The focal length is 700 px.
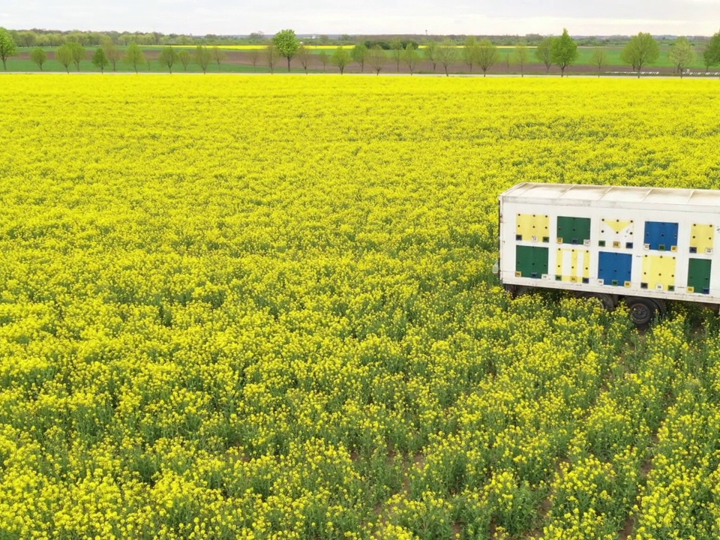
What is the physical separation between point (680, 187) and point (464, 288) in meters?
13.6

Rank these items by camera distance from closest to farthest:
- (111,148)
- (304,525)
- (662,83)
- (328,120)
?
1. (304,525)
2. (111,148)
3. (328,120)
4. (662,83)

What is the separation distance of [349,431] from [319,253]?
8705mm

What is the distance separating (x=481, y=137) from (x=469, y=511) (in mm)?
30824

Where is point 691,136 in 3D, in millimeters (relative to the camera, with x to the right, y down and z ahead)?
(16817, -6792, 34646)

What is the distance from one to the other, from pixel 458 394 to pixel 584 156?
2209 centimetres

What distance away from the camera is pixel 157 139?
38.9 meters

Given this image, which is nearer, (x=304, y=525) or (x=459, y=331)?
(x=304, y=525)

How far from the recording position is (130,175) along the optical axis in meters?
30.1

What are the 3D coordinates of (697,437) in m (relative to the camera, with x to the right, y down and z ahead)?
(4.59, 2.28, 9.30)

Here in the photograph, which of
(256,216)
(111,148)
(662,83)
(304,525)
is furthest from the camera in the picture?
(662,83)

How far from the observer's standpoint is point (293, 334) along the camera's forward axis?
13.2 meters

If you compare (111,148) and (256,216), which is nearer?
(256,216)

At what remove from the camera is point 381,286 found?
15744mm

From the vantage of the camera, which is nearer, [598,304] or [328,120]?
[598,304]

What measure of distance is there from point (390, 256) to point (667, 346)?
7.95m

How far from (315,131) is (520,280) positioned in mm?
28160

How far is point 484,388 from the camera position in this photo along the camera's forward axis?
36.2 ft

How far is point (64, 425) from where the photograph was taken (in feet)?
35.5

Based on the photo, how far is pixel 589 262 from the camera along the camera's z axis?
13.4 meters

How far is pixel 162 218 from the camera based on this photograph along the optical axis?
2281 cm

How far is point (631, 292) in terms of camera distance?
13131 millimetres

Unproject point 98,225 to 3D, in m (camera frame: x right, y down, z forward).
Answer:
(-7.97, -1.37, 22.06)
